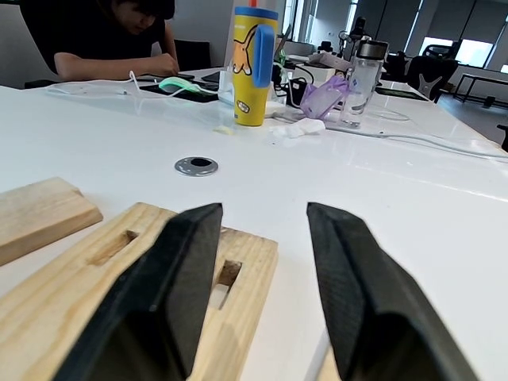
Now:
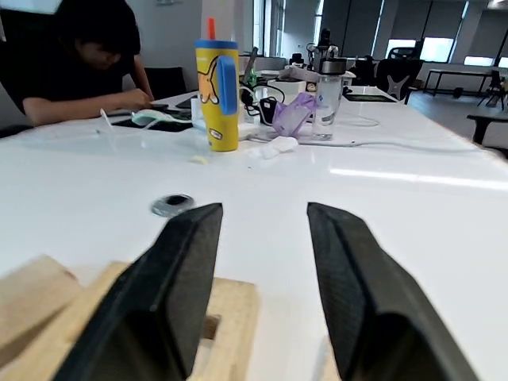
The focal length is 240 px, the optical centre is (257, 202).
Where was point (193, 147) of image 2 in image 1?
[217, 118]
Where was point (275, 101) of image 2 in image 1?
[304, 83]
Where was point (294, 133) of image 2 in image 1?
[321, 117]
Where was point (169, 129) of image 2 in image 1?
[194, 99]
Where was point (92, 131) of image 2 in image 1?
[119, 91]
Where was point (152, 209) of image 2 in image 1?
[176, 167]
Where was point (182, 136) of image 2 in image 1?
[207, 107]
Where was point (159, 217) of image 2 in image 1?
[183, 174]
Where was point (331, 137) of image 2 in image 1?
[358, 126]
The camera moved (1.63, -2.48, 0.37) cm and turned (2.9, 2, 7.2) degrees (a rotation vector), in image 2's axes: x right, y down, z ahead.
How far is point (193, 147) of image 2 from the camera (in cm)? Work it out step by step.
Match in image 1: (217, 118)
Lens distortion: small
With the camera's turn undone = (217, 118) rotated by (-2.9, -2, -7.2) degrees = (200, 137)
Disparity in y = 137 - 147 = -10 px
Pixels from centre = 137 - 202 = -65 px
Depth = (focal length * move down - pixels from centre * move ahead) / disparity = (240 * (-2.48) - (-65) * 0.37) / (-10) = (-595.2 - (-24.05)) / (-10) = -571.15 / (-10) = 57.1 cm
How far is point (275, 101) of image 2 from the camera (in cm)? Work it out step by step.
Match in image 1: (304, 83)
Lens distortion: small
With the camera's turn undone = (304, 83) rotated by (-2.9, -2, -7.2) degrees = (280, 94)
Disparity in y = 94 - 101 = -7 px, too small to triangulate
Depth by eye ~ 72.2 cm
